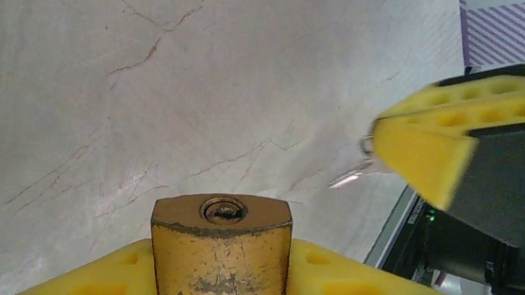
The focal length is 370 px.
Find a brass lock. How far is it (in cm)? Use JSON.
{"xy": [220, 244], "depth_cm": 7.3}
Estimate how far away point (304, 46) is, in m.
0.23
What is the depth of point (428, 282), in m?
0.39
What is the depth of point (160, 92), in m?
0.15
